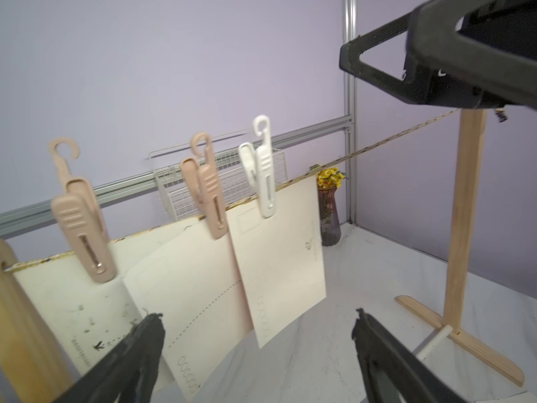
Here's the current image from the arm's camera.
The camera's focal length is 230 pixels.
- Gripper pointing at the postcards with under 3.2 cm of offset from its axis?
- no
- What's the distance from my viewpoint to the postcards in centimeters? Reply in plain English.
- 21.0 cm or so.
